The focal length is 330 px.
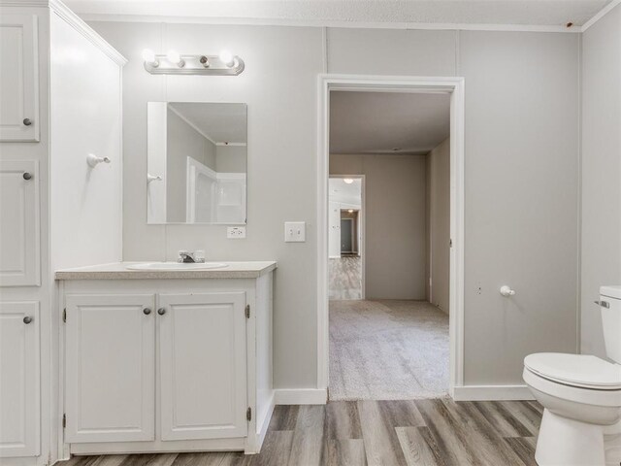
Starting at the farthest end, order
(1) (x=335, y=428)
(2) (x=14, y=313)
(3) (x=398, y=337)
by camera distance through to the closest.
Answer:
(3) (x=398, y=337)
(1) (x=335, y=428)
(2) (x=14, y=313)

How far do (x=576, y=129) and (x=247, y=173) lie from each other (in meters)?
2.15

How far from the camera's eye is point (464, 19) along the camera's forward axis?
2.05 metres

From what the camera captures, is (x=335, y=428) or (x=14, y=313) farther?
(x=335, y=428)

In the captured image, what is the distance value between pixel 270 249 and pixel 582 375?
65.1 inches

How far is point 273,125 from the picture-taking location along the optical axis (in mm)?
2062

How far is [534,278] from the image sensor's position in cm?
213

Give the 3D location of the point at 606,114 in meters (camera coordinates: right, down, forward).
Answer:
(1.76, -0.71, 1.94)

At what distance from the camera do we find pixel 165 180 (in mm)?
2057

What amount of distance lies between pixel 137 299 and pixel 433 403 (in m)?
1.84

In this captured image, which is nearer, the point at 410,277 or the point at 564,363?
the point at 564,363

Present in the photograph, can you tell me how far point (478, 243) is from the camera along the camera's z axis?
2115mm

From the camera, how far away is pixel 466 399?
209cm

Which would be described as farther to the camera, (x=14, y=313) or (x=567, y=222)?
(x=567, y=222)

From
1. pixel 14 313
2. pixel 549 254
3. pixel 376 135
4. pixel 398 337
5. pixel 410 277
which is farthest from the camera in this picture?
pixel 410 277

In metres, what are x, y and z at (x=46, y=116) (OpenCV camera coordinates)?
(-1.21, -0.53, 1.49)

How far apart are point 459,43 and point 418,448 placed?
2.38 m

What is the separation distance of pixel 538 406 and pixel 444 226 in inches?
108

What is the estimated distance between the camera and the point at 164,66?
6.59 ft

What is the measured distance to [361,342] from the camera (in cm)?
318

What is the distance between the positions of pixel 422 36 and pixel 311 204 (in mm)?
1284

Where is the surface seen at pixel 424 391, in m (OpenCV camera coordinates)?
(0.77, 1.07, 2.20)

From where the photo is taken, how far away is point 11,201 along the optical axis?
1.47 meters
